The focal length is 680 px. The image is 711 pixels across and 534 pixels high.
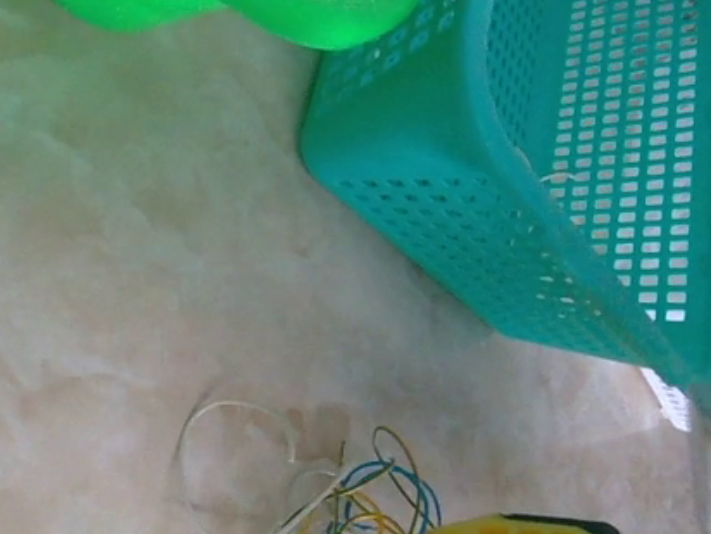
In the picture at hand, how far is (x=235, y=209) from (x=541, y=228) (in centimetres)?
11.2

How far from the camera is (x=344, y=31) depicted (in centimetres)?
17.1

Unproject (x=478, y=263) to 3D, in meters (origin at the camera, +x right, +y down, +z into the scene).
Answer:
(0.054, -0.001, 0.311)

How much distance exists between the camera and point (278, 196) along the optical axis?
283mm

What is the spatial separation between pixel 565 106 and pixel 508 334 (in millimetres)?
172

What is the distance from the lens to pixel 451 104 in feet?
0.71

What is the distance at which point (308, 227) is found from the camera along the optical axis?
11.57 inches

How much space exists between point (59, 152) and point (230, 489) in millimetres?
132

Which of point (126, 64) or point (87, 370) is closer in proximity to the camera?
point (87, 370)

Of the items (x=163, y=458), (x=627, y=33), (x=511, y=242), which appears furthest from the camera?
(x=627, y=33)

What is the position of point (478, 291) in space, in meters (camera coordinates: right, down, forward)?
(0.060, 0.012, 0.345)

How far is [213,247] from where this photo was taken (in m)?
0.25

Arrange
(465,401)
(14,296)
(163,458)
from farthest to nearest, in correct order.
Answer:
1. (465,401)
2. (163,458)
3. (14,296)

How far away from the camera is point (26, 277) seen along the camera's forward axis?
0.636 ft

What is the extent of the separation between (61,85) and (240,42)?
0.285ft

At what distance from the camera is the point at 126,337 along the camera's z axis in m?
0.22

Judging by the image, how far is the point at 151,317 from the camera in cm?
22.6

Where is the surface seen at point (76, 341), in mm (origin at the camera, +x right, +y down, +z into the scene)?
(-87, 23, 203)

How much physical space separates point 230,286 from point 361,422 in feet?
0.31

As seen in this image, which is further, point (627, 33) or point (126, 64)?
point (627, 33)

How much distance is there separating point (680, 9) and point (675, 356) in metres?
0.27

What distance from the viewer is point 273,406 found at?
264 millimetres

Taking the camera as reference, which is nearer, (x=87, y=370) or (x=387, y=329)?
(x=87, y=370)
